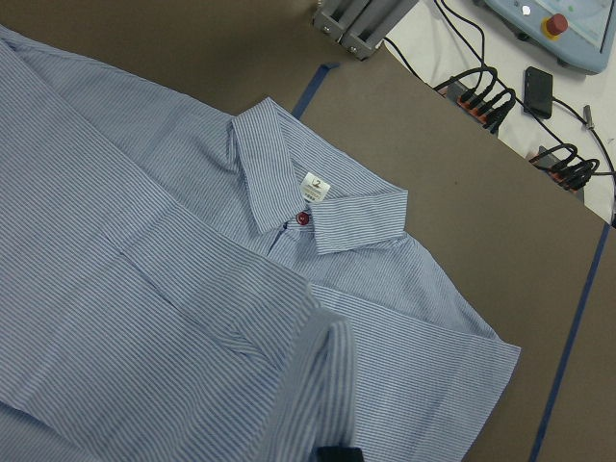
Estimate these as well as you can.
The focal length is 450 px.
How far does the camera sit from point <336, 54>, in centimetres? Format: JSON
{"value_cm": 44.6}
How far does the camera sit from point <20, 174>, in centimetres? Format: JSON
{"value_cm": 33.3}
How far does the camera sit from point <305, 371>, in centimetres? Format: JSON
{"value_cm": 17.6}
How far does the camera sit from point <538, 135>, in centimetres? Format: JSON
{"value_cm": 67.7}
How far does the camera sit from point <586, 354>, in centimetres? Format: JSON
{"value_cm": 51.9}
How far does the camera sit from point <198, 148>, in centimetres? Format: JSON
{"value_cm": 38.3}
